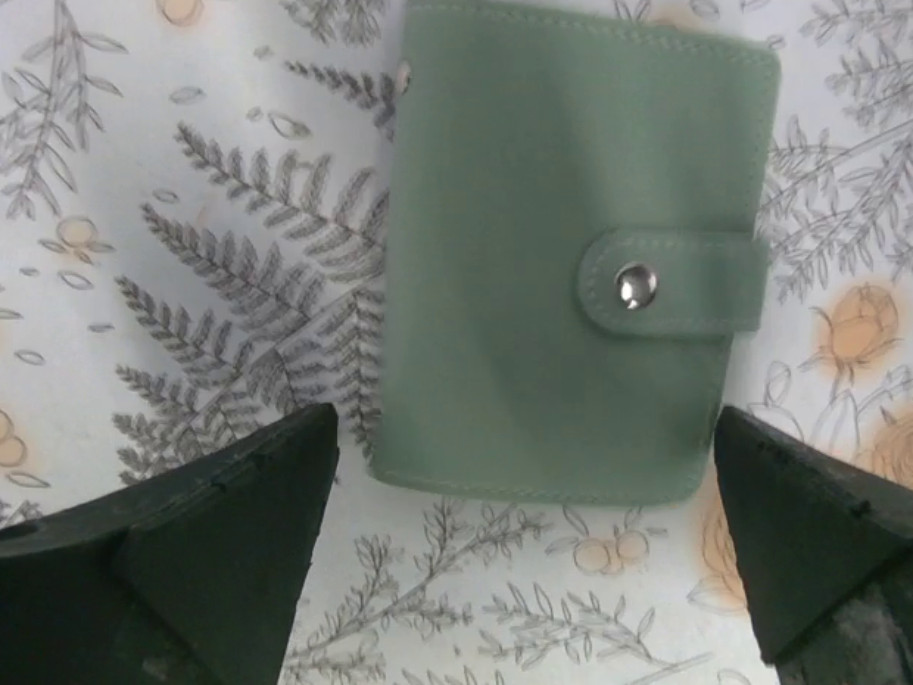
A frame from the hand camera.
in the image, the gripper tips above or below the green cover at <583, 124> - Below.
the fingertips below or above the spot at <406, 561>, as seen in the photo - Above.
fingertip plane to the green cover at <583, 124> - 3.5 centimeters.
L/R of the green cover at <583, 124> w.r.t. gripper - Right.
